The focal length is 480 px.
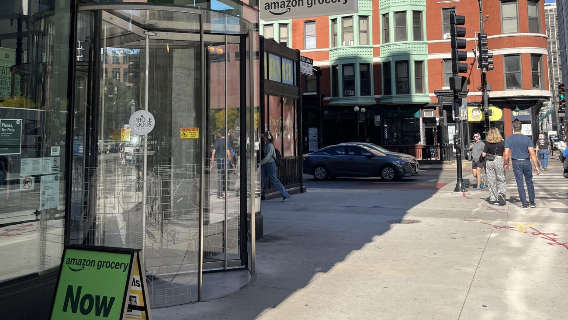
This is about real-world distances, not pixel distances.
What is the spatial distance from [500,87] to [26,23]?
109 feet

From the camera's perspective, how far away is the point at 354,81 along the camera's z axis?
35406 millimetres

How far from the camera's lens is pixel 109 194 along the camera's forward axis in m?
4.70

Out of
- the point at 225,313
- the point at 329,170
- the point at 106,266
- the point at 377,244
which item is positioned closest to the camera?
the point at 106,266

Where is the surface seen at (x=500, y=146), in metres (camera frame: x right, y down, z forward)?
(5.10, -0.32, 11.30)

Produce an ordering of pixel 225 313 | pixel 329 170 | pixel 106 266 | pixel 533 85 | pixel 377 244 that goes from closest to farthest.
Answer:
1. pixel 106 266
2. pixel 225 313
3. pixel 377 244
4. pixel 329 170
5. pixel 533 85

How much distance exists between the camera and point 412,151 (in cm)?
3272

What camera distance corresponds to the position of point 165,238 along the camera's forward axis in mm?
5055

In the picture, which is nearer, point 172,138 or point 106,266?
point 106,266

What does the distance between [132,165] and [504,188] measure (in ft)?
30.6

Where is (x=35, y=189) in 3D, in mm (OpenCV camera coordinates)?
(-2142, 258, 4141)

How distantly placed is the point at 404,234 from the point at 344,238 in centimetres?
102

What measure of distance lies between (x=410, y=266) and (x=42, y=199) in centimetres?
427

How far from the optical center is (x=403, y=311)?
4.49 metres

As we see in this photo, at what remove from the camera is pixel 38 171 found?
416cm

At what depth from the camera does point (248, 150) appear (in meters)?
5.89

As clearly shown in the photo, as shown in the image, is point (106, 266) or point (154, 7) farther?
point (154, 7)

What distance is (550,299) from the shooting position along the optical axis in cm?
478

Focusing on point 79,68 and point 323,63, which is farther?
point 323,63

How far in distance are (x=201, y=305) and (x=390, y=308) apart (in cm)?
183

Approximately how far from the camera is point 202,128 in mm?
5027

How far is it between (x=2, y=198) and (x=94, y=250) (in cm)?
102

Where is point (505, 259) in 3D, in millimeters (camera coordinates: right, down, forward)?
(2935, 1310, 6355)
